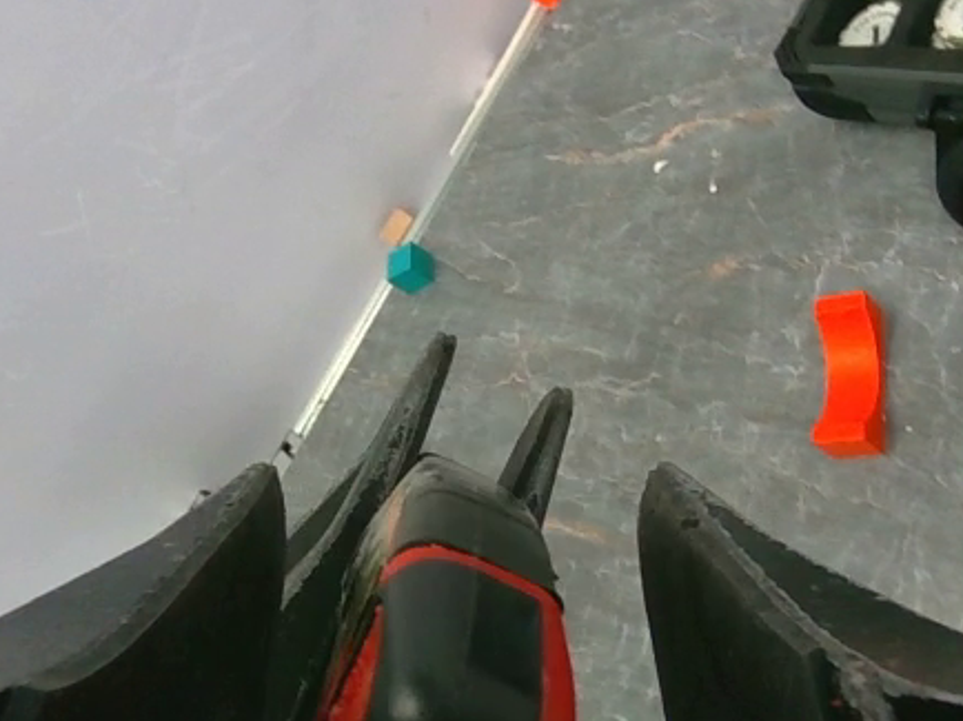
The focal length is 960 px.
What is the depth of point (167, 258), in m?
0.722
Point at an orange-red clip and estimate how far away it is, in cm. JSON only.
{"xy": [846, 431], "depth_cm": 44.3}
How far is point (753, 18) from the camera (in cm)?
60.1
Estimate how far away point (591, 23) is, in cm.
70.4
